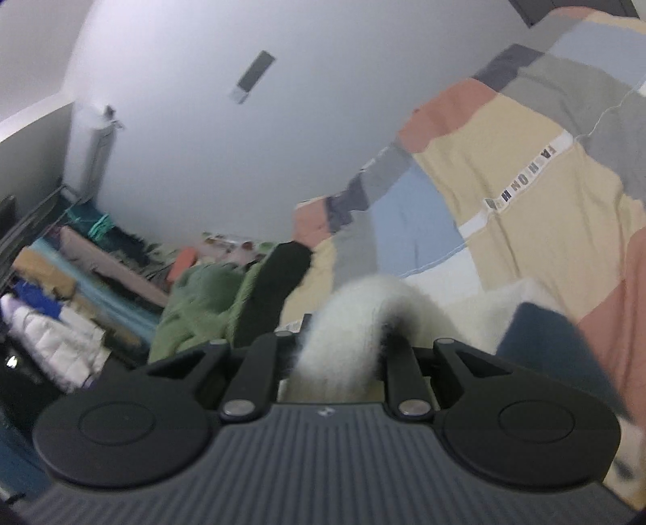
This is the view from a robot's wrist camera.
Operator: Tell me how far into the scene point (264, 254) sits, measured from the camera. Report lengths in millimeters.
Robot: 2093 millimeters
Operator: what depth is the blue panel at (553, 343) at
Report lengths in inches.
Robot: 7.4 inches
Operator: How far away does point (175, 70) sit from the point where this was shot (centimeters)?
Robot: 143.3 centimeters
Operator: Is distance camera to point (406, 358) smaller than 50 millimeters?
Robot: no
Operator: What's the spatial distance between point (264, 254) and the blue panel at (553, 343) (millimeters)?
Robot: 2006 millimeters
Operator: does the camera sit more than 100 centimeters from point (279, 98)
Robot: yes
